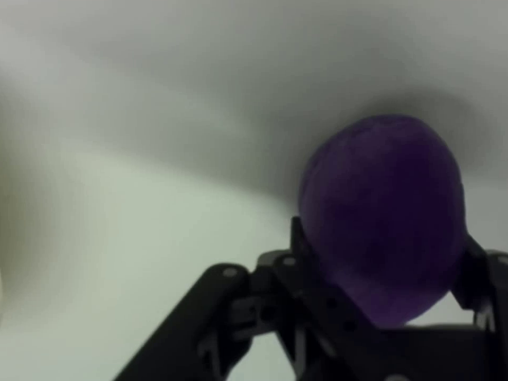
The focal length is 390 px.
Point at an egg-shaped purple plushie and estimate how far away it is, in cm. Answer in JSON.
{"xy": [382, 191], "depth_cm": 13.1}
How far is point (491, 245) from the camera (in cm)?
20.6
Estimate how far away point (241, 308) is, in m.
0.112
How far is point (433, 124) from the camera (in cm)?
16.9
